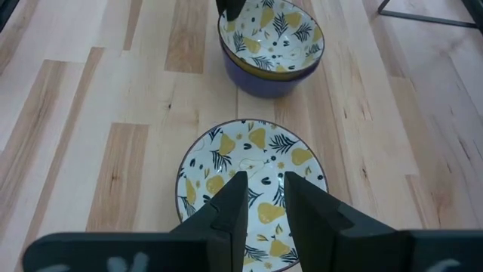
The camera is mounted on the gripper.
left/right distance from the fingertips to the patterned bowl seen at [272, 38]
In inches, please. Use a full sentence.
To line the gripper up with the patterned bowl seen at [272, 38], it needs to move 1.0 inches right.
What is the remaining forward travel for the fingers to reach the patterned bowl seen at [272, 38]? In inches, please. Use a full sentence.
To be level with the patterned bowl seen at [272, 38], the gripper must still advance 8.8 inches.
How much more forward travel do the fingers need to be level with the blue bowl beneath seen at [262, 88]? In inches, please. Use a full sentence.
The approach-axis offset between the TCP and the blue bowl beneath seen at [262, 88] is 7.1 inches.
